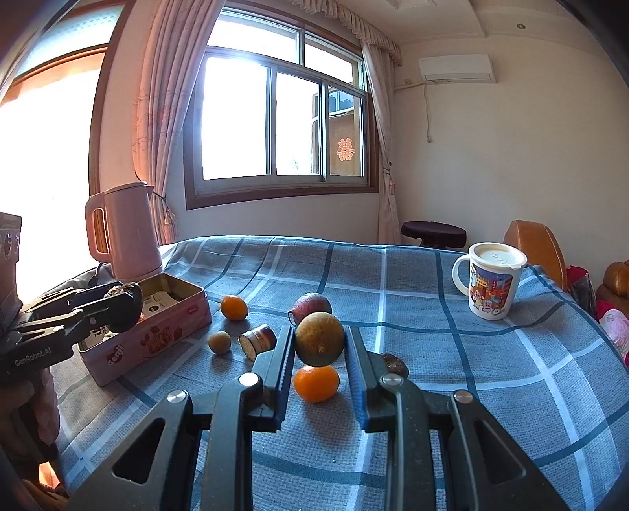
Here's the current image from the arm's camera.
Before I pick it up, is the brown fruit at x=319, y=336 wider than 5 cm? No
Determine the distance from the pink kettle at x=132, y=252 to the mug at x=496, y=265. Answer in centimetres. A rough figure will do. Tell me briefly. About 70 cm apart.
Which is nearest the camera out of the brown fruit at x=319, y=336 and the pink kettle? Tell me briefly. The nearer one is the brown fruit.
